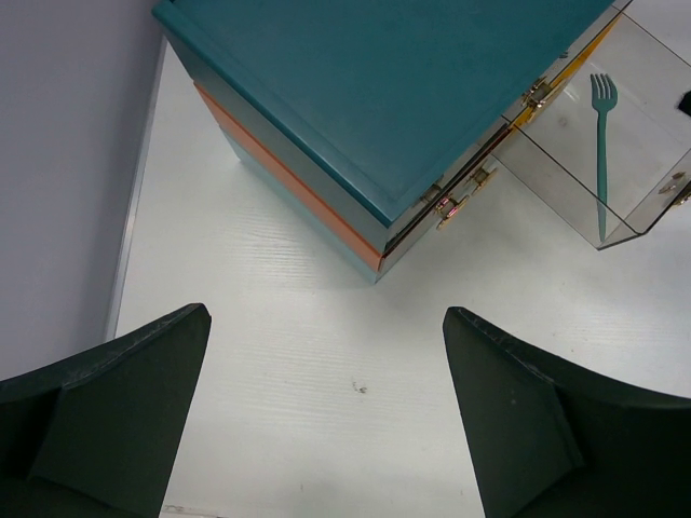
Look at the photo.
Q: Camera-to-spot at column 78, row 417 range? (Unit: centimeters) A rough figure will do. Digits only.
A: 8
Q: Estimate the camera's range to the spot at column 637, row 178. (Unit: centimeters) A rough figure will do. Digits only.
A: 50
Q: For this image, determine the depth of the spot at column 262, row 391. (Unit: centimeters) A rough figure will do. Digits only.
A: 46
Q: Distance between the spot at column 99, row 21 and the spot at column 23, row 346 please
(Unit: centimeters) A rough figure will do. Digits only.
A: 37
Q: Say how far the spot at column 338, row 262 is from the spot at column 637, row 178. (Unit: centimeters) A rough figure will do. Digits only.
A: 37
